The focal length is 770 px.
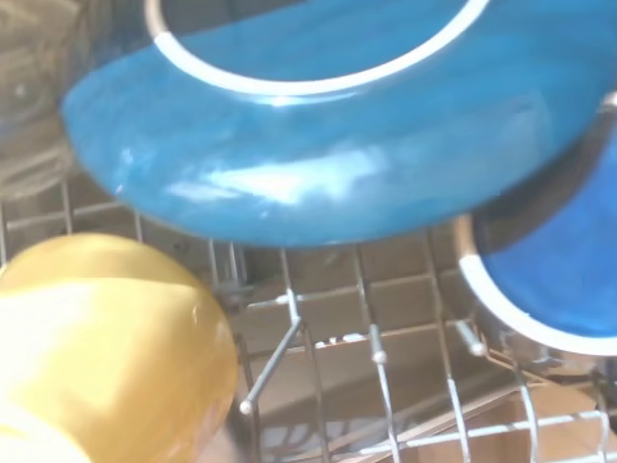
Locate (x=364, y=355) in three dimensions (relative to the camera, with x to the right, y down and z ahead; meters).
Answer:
(0.027, 0.060, 0.372)

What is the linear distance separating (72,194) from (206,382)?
5.24 inches

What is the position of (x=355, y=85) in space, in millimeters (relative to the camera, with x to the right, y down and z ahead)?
(14, -44, 236)

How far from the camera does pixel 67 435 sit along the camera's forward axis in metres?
0.22

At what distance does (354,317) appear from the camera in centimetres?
36.1

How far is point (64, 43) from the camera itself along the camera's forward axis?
30.4 centimetres

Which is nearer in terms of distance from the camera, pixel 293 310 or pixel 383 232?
pixel 383 232

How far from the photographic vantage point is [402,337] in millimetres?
364

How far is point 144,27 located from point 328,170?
0.10m

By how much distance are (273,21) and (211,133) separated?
4.9 cm

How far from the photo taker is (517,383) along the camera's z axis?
358mm

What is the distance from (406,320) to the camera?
1.179 ft

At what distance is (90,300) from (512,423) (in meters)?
0.20

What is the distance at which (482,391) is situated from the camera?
1.189ft

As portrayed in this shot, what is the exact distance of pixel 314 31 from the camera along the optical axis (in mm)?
255

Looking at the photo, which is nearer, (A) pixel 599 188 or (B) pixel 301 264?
(A) pixel 599 188

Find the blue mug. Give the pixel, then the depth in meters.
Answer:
(604, 251), 0.237 meters

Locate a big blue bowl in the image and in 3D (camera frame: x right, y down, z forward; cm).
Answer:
(336,117), at (0.8, -3.4, 23.2)
